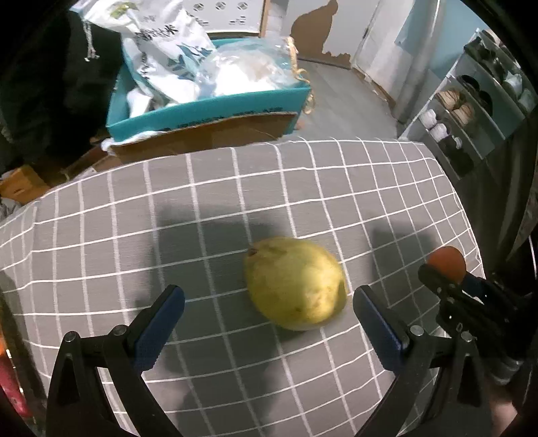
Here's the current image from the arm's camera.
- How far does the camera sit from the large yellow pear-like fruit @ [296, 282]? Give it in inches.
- 4.5 in
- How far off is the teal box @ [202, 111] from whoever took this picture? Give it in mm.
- 267 mm
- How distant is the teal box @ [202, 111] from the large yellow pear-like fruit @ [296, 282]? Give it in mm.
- 281 mm
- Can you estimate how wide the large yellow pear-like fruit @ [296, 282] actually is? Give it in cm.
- 6.2 cm
